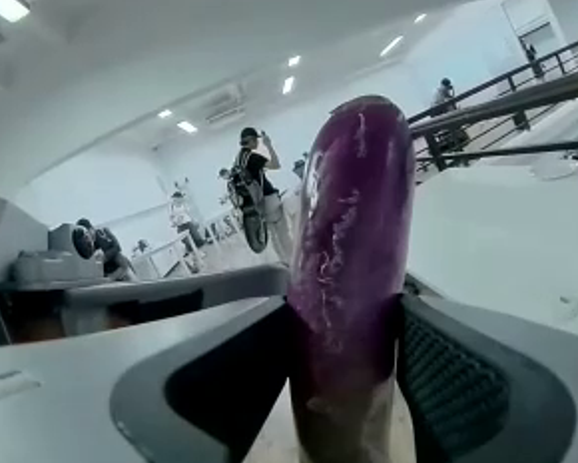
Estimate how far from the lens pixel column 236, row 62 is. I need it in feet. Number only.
9.4
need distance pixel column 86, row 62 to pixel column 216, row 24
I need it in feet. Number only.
4.8
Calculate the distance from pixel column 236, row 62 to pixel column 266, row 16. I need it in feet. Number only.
1.9
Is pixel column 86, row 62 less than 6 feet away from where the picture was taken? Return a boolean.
False
